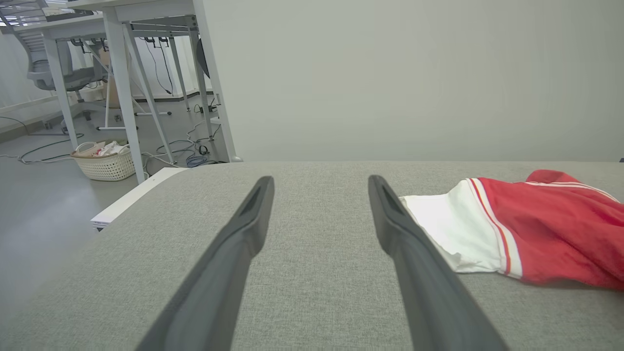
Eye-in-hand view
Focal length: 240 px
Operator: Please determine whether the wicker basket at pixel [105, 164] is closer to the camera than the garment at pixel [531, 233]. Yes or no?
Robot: No.
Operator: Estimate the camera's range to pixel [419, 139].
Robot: The range from the camera to pixel [419, 139] is 66.7 centimetres.
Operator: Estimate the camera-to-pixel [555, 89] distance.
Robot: The camera is separated from pixel [555, 89] by 54.3 centimetres.
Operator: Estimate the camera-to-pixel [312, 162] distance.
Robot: Seen from the camera, pixel [312, 162] lies at a depth of 49.2 centimetres.
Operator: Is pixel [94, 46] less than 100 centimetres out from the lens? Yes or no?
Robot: No.
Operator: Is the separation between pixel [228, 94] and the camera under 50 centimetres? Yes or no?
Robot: No.
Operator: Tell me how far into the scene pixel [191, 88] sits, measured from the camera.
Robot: The camera is separated from pixel [191, 88] by 263.7 centimetres.
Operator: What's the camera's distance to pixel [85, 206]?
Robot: Pixel [85, 206] sits 104.4 centimetres from the camera.
